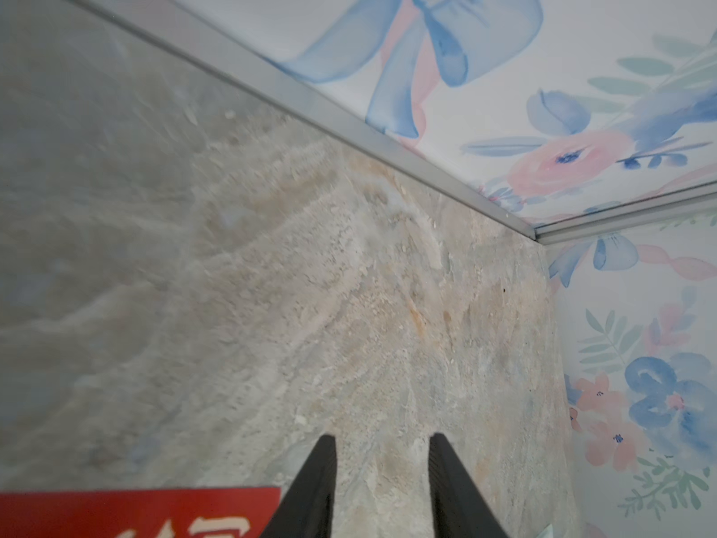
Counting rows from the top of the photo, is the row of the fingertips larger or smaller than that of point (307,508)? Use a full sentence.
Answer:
The row number is smaller for the fingertips.
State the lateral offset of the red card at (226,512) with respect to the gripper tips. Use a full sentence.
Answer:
For the fingers to line up with the red card at (226,512), the hand should shift 0.06 meters to the left.
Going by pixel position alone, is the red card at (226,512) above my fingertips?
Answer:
No.
